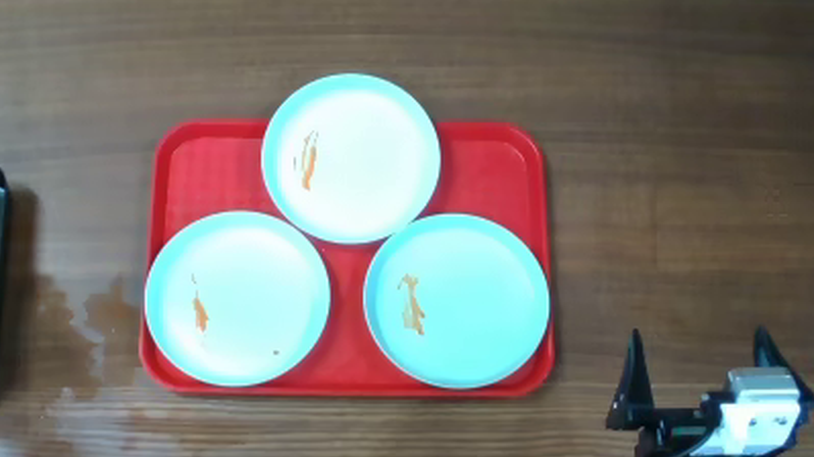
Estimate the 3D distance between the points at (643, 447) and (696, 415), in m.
0.050
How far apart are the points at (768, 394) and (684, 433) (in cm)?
10.9
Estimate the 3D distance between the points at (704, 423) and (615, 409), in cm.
7.4
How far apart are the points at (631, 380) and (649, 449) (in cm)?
5.4
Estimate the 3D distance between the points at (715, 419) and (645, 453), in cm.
5.8
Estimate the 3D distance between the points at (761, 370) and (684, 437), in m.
0.112
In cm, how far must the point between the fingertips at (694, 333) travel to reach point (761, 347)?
5.1
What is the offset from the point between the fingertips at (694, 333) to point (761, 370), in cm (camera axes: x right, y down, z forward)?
5.2, 2.9, -0.5
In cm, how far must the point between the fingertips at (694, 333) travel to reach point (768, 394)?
7.5
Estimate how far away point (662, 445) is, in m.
0.690
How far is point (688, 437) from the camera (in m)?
0.683
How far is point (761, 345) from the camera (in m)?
0.733
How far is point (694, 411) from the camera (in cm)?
68.9
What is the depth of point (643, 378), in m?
0.709
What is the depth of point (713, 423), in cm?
68.5
